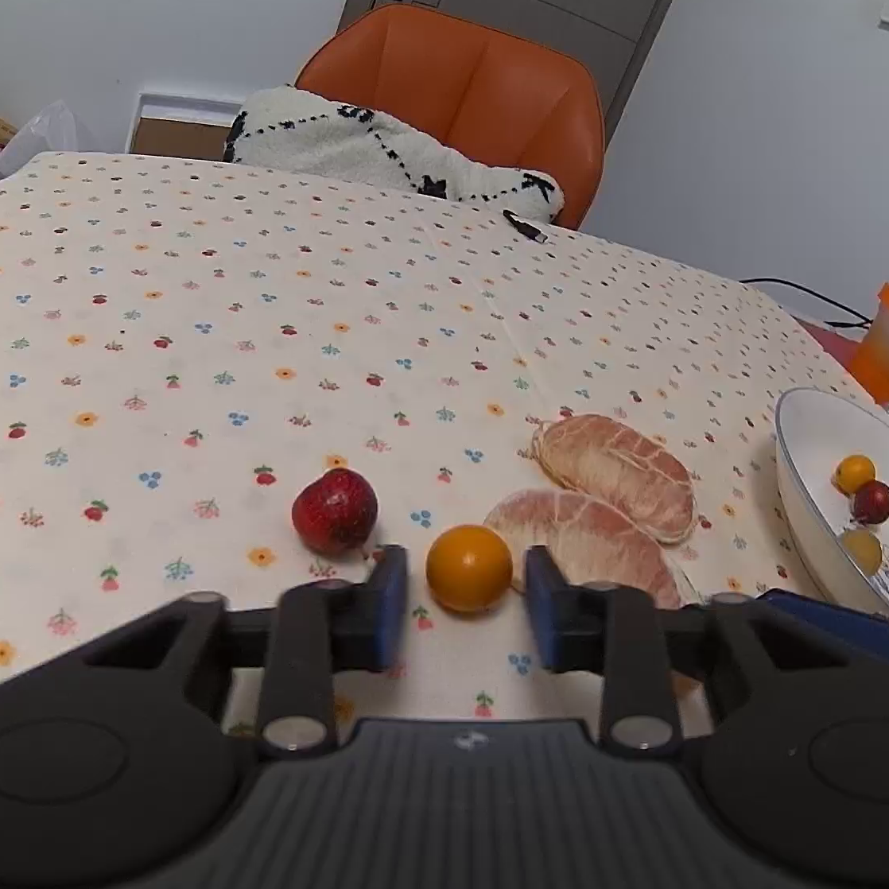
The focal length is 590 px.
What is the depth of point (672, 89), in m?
1.420
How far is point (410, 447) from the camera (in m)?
0.218
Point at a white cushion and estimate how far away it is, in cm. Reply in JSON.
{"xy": [379, 143], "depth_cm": 72.7}
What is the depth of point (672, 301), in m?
0.458
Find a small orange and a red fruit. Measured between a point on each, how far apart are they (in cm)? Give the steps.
Small orange: at (470, 568), depth ≈ 15.9 cm
Red fruit: at (335, 510), depth ≈ 16.0 cm
Difference in the image plane ≈ 4.1 cm
Depth difference = 16.0 − 15.9 = 0.1 cm
Straight-line distance = √(difference in the image plane² + depth difference²) = √(4.1² + 0.1²) = 4.1 cm
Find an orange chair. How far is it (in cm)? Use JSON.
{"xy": [475, 79], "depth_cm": 82.1}
